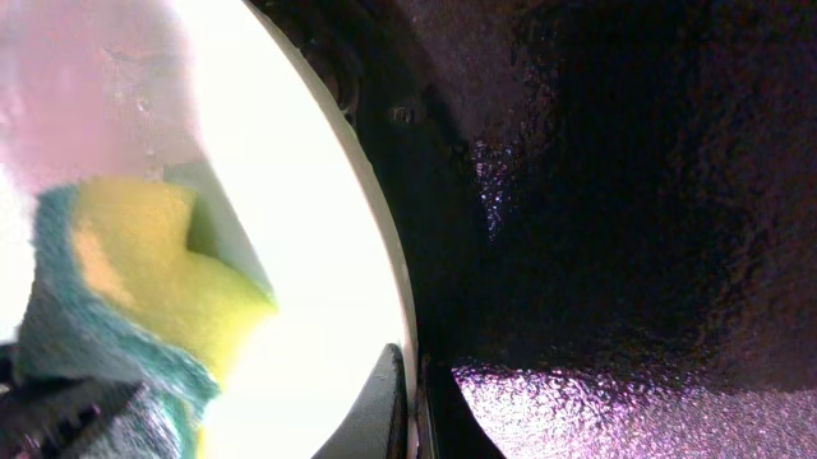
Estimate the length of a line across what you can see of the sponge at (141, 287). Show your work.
Real size ≈ 5.5 cm
Edge pixels: (99, 376), (188, 189)
Size in pixels = √((188 - 99)² + (376 - 189)²) = 207 px
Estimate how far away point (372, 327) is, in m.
0.105
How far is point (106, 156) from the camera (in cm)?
12.0
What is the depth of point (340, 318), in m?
0.108
